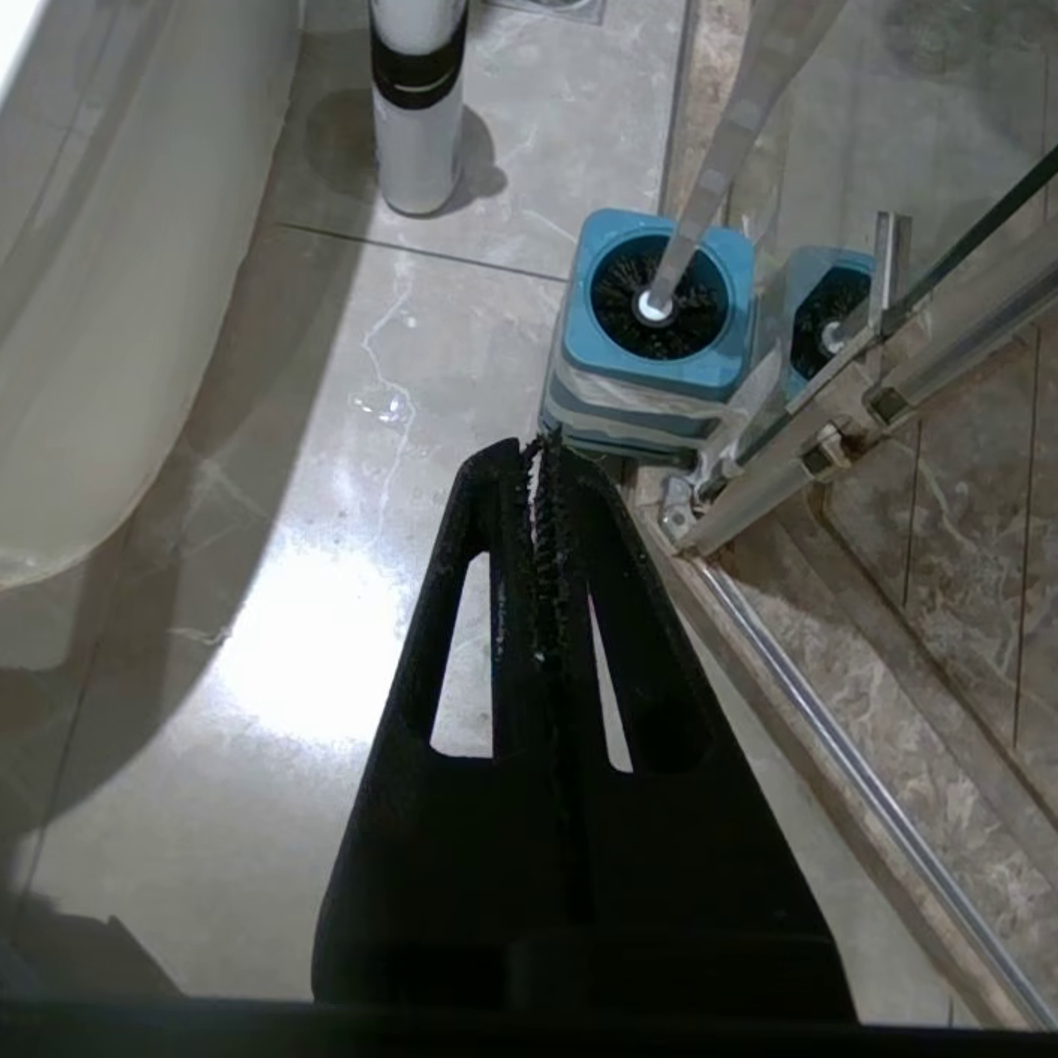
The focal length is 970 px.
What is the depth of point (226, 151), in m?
0.656
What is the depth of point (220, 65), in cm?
61.4
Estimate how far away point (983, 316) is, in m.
0.294
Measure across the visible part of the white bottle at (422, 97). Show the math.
True span ≈ 5.7 cm
Edge pixels: (373, 97), (461, 97)
Span in pixels = 461 − 373 = 88 px
